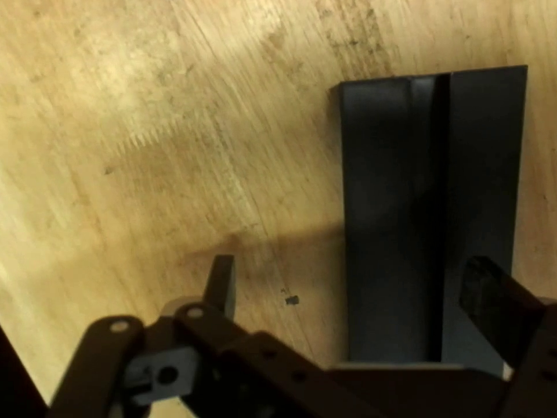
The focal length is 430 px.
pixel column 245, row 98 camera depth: 6.6 in
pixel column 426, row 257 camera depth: 6.6 in
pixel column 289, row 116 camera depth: 6.7 in
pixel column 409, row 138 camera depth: 6.0 in
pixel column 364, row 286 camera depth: 6.7 in
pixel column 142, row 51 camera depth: 6.6 in
